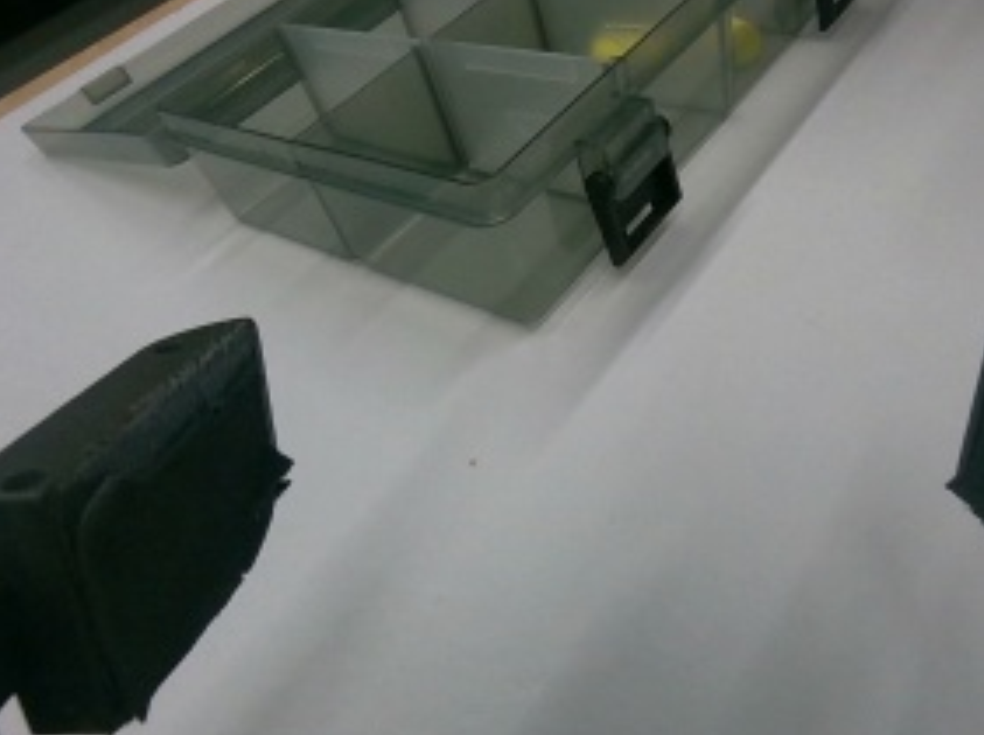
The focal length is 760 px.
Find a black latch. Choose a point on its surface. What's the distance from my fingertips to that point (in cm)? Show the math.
Where the fingertips would meet: pixel (632, 428), depth ≈ 11.2 cm
Black latch: pixel (628, 166), depth ≈ 16.8 cm
Ahead = object depth − fingertip depth = 16.8 − 11.2 = 5.6 cm
Right of the fingertips ≈ 0.4 cm
Down from the fingertips ≈ -5.5 cm
Distance = √(ahead² + right² + down²) = √(5.6² + 0.4² + (-5.5)²) = 7.9 cm
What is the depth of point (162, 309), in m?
0.220
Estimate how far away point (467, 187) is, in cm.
14.9
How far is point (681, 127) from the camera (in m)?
0.201
